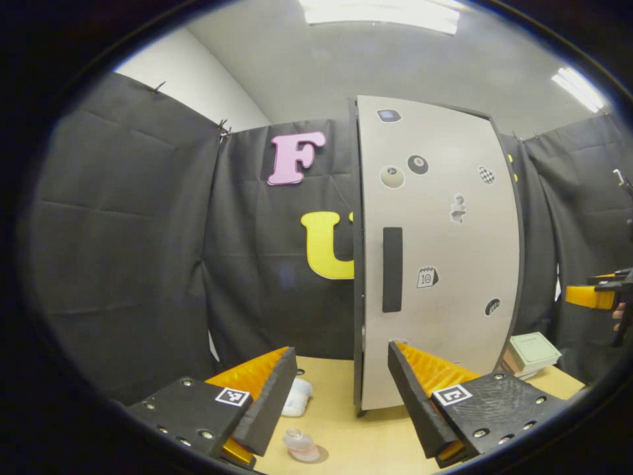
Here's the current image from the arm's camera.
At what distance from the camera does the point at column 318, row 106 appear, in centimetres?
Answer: Roughly 216.3 centimetres from the viewpoint.
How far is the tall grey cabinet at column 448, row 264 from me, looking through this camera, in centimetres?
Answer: About 34.2 centimetres.
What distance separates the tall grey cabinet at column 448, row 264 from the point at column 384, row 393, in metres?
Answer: Estimated: 0.375 metres.
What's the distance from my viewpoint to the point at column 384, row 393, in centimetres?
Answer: Maybe 34.7 centimetres.
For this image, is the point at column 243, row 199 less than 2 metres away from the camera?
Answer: yes
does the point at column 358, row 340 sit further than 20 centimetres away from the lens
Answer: yes
